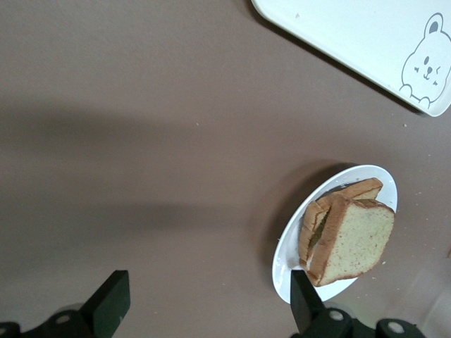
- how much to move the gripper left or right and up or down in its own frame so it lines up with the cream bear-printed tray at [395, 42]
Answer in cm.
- right by 20.7 cm, then up by 20.0 cm
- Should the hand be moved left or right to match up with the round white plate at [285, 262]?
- right
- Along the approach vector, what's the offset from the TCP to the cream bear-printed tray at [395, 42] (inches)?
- 6.8 in
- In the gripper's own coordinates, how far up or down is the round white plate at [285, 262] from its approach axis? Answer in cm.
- down by 7.3 cm
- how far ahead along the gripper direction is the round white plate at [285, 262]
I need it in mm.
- 188 mm
